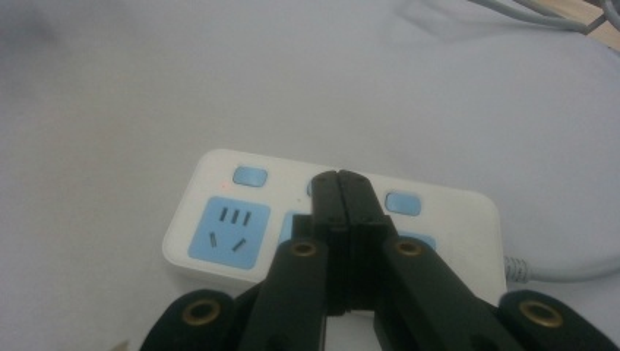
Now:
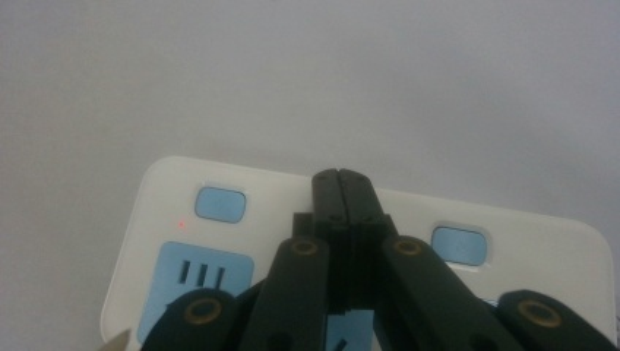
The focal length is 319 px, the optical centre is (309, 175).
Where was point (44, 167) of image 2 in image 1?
[118, 165]
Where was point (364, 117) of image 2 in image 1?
[345, 144]
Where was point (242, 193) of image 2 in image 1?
[264, 170]
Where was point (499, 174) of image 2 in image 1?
[436, 182]
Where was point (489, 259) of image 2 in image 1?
[421, 213]
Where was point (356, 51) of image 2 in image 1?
[340, 106]
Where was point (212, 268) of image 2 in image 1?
[242, 212]
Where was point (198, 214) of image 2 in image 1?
[234, 181]
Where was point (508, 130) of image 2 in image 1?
[441, 156]
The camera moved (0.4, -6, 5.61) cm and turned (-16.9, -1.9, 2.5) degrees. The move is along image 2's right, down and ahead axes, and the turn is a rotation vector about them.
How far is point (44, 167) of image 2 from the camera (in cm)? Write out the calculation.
Same point in image 1: (118, 165)
Lens distortion: small
Corrected for the turn = (118, 165) rotated by (16.9, 1.9, -2.5) degrees = (121, 77)
Shift in y = 77 - 167 = -90 px
Pixels from centre = 77 - 175 = -98 px
Depth = (focal length * move down - pixels from centre * move ahead) / shift = (319 * (-6) - (-98) * 5.61) / (-90) = (-1914 - (-549.78)) / (-90) = -1364.22 / (-90) = 15.2 cm
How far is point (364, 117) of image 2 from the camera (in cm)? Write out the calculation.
Same point in image 1: (345, 144)
Lens distortion: small
Corrected for the turn = (345, 144) rotated by (16.9, 1.9, -2.5) degrees = (355, 41)
Shift in y = 41 - 117 = -76 px
Pixels from centre = 41 - 175 = -134 px
Depth = (focal length * move down - pixels from centre * move ahead) / shift = (319 * (-6) - (-134) * 5.61) / (-76) = (-1914 - (-751.74)) / (-76) = -1162.26 / (-76) = 15.3 cm
